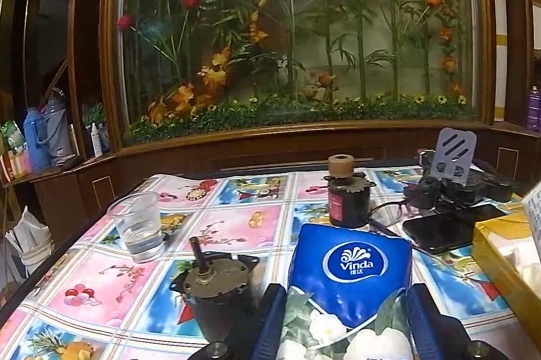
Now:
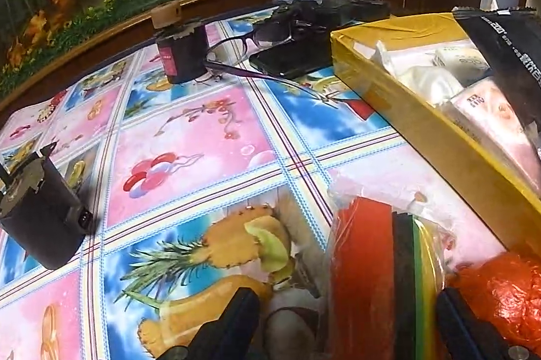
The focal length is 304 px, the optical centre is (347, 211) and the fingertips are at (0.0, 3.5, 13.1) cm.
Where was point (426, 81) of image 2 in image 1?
out of view
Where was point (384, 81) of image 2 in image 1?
[510, 273]
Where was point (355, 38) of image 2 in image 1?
[491, 229]
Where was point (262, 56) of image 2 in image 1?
[414, 224]
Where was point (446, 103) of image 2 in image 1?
out of view
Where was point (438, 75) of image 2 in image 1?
out of view
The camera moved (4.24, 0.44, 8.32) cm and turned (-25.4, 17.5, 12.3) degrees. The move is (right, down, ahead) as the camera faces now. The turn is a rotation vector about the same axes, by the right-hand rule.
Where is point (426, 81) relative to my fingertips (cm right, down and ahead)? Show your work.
In image 1: out of view, so can't triangulate
Estimated depth ≈ 18.9 cm
Right of the camera ≈ 5.4 cm
Down from the camera ≈ -8.8 cm
From the fingertips = (right, down, depth) − fingertips = (5.4, -8.8, 18.9) − (0.0, 3.5, 13.1) = (5.4, -12.3, 5.8) cm
Between the fingers? no
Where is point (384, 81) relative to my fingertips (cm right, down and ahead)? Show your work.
In image 1: (510, 273)
Lens distortion: too large to triangulate
Estimated depth ≈ 18.6 cm
Right of the camera ≈ 2.4 cm
Down from the camera ≈ -8.6 cm
From the fingertips = (right, down, depth) − fingertips = (2.4, -8.6, 18.6) − (0.0, 3.5, 13.1) = (2.4, -12.1, 5.5) cm
Between the fingers? no
